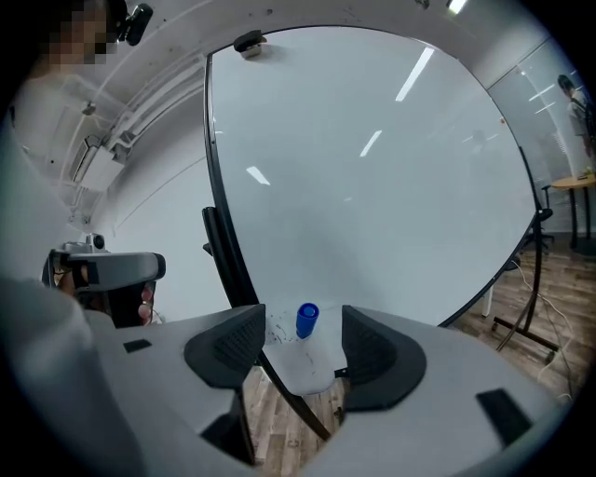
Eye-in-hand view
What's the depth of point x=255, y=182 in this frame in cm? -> 18.3 centimetres
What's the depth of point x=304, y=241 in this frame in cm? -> 17.9 centimetres
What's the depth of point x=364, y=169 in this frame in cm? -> 17.4 centimetres
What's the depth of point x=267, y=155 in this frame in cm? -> 18.2 centimetres
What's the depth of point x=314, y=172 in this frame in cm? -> 17.8 centimetres
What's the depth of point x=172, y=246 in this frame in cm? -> 118.6 centimetres
